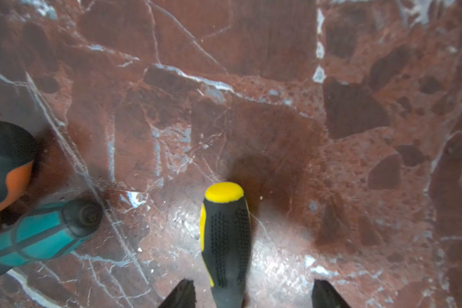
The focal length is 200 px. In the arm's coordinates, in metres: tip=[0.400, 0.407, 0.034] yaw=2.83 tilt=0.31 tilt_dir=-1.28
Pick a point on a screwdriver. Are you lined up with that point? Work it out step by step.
Screwdriver: at (225, 241)
Going straight down, the gripper lands at: (261, 258)
Gap right in the picture ≈ -0.012 m
Gap up in the picture ≈ 0.024 m
Picture right, in the arm's axes = (cos(yaw), sin(yaw)) = (cos(2.83), sin(2.83)) = (-0.952, 0.307)
Picture up, in the arm's axes = (-sin(yaw), cos(yaw)) = (-0.307, -0.952)
Move = gap right × picture right + gap up × picture up = -0.012 × (-0.952, 0.307) + 0.024 × (-0.307, -0.952) = (0.004, -0.027) m
New position = tip + move = (0.400, 0.407) + (0.004, -0.027) = (0.404, 0.380) m
Length of the move = √(0.004² + (-0.027)²) = 0.027 m
Lined up (within 0.02 m)? 0.027 ≥ 0.02, so no
